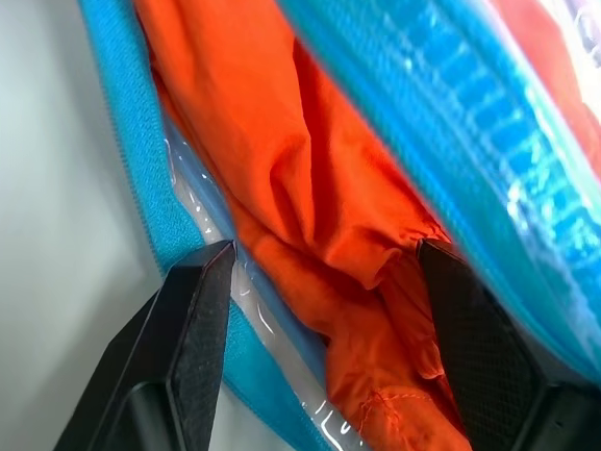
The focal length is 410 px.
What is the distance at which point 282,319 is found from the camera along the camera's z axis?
105 mm

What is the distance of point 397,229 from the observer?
0.324 feet

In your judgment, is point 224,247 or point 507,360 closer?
point 507,360

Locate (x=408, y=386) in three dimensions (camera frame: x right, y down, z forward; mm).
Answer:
(25, 38, 97)

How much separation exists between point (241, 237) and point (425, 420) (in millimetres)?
60

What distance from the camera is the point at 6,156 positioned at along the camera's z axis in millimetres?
87

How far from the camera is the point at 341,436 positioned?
0.100 meters

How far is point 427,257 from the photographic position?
0.310 ft

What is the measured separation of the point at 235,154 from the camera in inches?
3.39

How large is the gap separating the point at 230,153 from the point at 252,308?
0.041 m

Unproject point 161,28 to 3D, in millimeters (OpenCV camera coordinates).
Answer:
(-28, -40, 82)

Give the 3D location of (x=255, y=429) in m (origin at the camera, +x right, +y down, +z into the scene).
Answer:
(-0.011, 0.050, 0.101)

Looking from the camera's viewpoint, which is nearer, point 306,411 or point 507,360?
point 507,360

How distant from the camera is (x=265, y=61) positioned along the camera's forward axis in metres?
0.084

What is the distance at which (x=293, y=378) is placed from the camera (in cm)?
10.2

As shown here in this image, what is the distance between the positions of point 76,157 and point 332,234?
0.062 m

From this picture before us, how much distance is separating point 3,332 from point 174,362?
4.3cm

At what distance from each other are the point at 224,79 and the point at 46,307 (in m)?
0.059

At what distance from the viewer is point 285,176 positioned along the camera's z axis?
9.1 cm
